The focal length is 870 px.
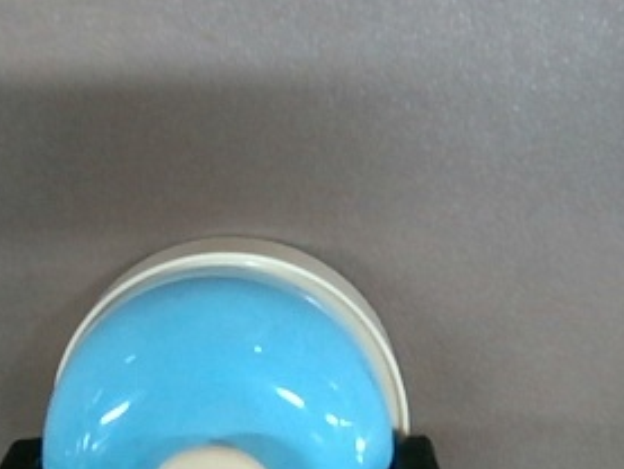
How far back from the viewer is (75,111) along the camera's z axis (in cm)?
15.6

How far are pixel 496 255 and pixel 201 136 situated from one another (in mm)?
59

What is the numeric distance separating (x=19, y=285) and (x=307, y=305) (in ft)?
0.19

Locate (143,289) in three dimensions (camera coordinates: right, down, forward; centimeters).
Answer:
(-2.8, 0.9, 14.5)

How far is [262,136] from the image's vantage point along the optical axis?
158mm

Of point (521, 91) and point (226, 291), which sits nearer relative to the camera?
point (226, 291)

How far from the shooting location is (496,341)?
167 millimetres

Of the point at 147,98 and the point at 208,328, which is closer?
the point at 208,328

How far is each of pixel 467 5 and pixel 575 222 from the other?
0.04 meters

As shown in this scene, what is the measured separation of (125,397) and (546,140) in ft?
0.29

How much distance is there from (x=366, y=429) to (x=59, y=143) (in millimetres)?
74

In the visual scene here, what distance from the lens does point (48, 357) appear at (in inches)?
6.44

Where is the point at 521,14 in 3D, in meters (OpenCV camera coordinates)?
(0.038, -0.040, 0.157)

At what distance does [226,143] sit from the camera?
0.16m

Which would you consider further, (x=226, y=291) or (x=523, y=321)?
(x=523, y=321)

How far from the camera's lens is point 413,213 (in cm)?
16.2

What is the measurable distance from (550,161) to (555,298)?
2.6 cm

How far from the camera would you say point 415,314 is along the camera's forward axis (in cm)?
16.5

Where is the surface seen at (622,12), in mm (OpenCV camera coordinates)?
(56, -40, 157)

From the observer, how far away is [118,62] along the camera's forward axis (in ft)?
0.51

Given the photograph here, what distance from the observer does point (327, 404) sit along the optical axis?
134 millimetres
